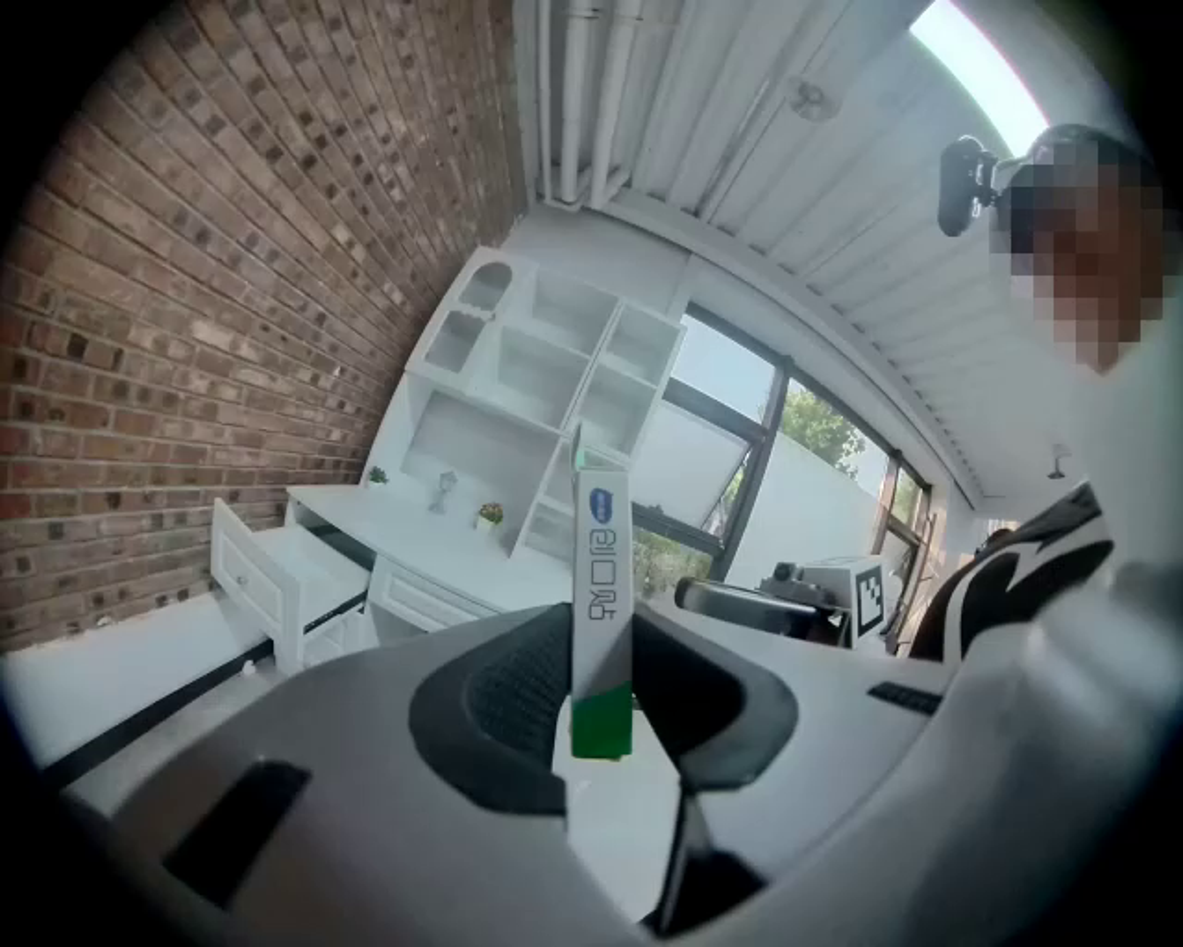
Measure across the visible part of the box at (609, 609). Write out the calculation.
True size ≈ 2.1 cm
Edges: (574, 609), (632, 609)
Size in the image = 632 - 574 = 58 px
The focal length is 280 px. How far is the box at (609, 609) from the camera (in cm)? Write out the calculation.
Distance = focal length × true size / size in the image = 280 × 2.1 / 58 = 10.1 cm
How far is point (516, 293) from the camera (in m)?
1.003
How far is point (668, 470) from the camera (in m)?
1.822
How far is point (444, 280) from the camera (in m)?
1.065
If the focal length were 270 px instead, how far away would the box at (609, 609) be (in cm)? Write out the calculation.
Distance = focal length × true size / size in the image = 270 × 2.1 / 58 = 9.8 cm
